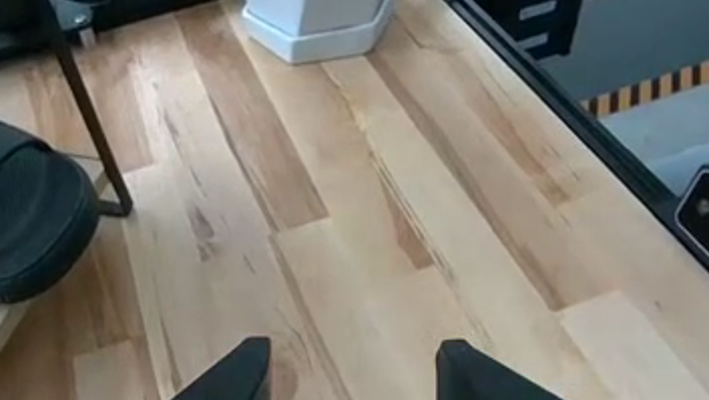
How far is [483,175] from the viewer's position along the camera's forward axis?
1.509 feet

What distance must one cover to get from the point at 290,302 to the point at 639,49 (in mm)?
1857

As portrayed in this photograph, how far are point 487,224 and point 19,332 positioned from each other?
0.993 feet

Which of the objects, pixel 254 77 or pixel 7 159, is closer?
pixel 7 159

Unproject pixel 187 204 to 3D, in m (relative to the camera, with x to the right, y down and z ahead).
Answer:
(-0.118, 0.003, 0.453)

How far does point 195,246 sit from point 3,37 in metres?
0.321

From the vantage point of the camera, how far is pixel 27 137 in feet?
1.215

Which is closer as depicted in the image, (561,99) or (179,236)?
(179,236)

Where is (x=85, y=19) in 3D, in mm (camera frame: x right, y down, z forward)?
(-247, -165, 593)

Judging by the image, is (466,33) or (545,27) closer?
(466,33)

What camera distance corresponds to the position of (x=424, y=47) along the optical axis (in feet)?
1.874

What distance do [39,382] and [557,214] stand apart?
1.102ft

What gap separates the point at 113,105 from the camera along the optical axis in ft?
1.766

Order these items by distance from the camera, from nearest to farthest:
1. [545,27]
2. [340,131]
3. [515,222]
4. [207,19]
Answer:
[515,222], [340,131], [207,19], [545,27]

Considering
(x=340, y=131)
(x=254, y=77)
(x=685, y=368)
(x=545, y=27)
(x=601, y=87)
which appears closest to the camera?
(x=685, y=368)

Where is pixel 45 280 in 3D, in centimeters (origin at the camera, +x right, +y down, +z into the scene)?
(-16.3, 4.2, 32.7)

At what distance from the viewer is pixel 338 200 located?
17.74 inches

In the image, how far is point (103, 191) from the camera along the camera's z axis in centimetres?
44.8

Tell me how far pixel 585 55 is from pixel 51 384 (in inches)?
73.96

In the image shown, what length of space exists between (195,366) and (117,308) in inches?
2.77

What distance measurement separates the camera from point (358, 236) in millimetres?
426

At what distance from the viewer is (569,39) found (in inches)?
33.16

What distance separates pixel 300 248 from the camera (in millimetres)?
421
